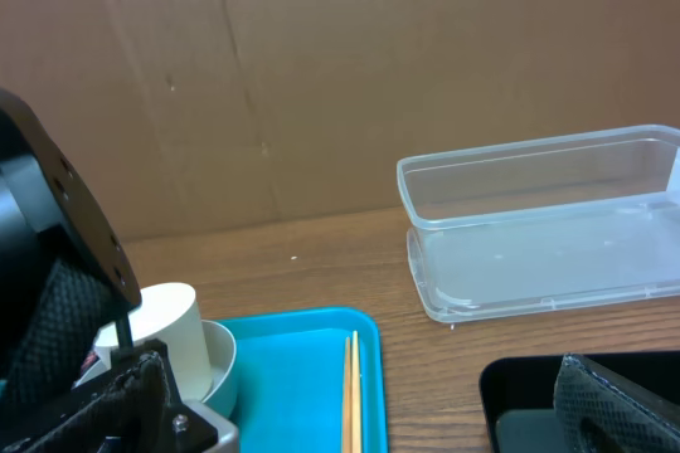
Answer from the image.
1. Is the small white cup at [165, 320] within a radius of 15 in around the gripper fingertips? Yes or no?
Yes.
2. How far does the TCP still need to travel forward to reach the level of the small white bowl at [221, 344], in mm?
190 mm.
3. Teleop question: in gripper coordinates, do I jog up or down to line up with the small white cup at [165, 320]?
Down.
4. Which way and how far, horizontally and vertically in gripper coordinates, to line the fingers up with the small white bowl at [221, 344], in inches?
Left by 4.5 in / down by 6.1 in.
